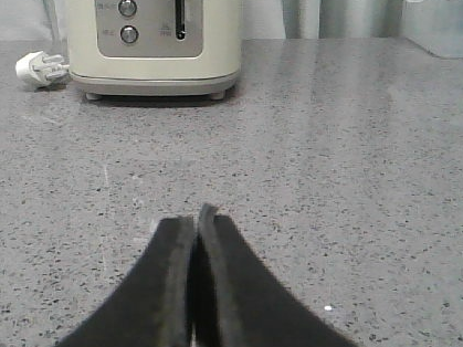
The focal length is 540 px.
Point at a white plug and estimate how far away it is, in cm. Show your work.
Pixel: (40, 69)
Opposite edges: (41, 51), (41, 86)
Apparent size = 86 − 51 = 35 px
Actual size ≈ 3.2 cm
Depth = focal length × actual size ÷ apparent size = 540 × 3.2 ÷ 35 = 49.4 cm
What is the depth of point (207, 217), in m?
0.12
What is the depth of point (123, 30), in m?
0.42
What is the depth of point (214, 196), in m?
0.32
